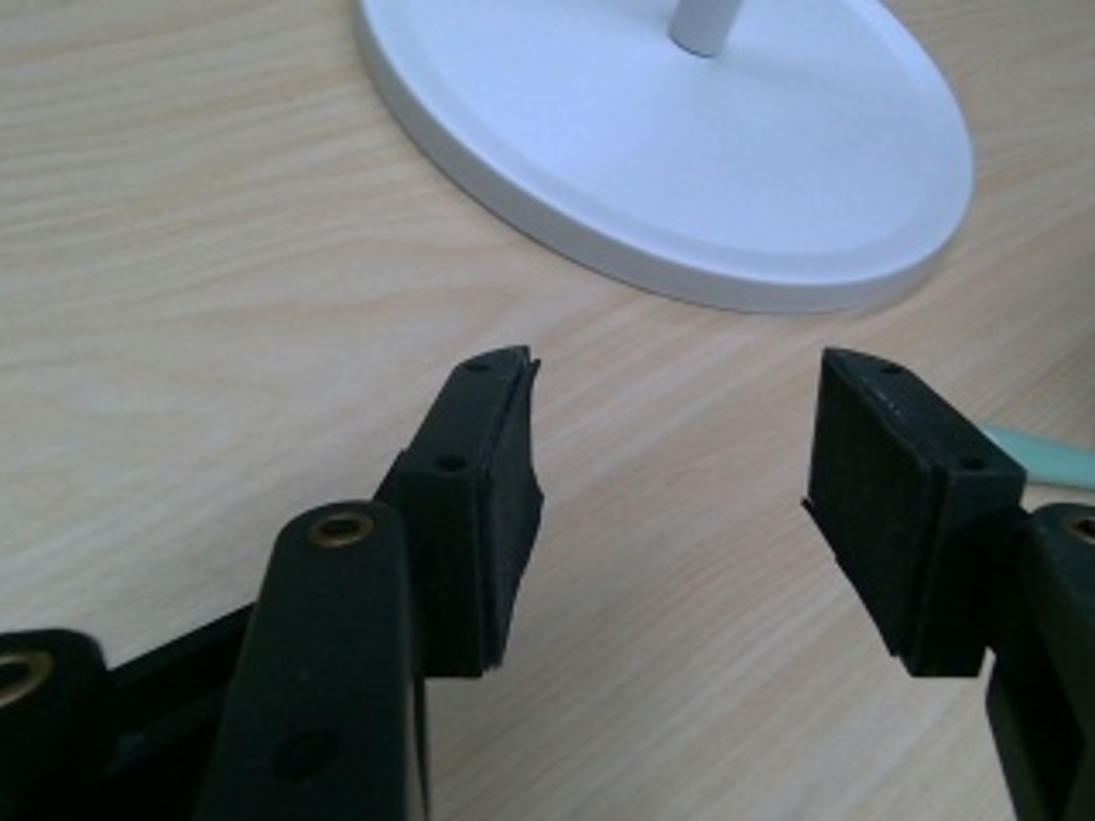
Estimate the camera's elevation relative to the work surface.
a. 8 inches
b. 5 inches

b.

